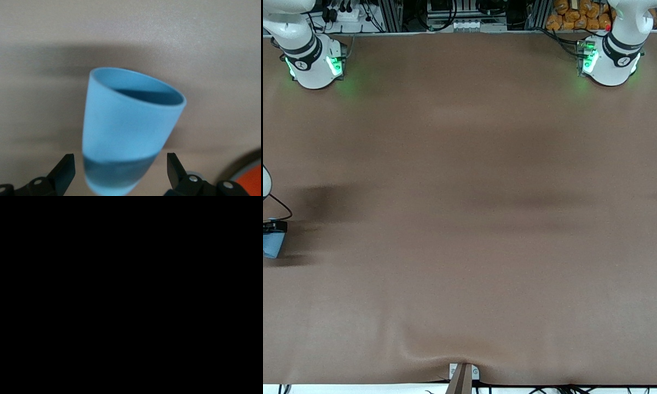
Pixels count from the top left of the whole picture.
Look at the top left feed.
<question>Relative to my fingertips, how far to the side is the cup at pixel (x=130, y=130)?</question>
<answer>Close to 1.0 cm to the right.</answer>
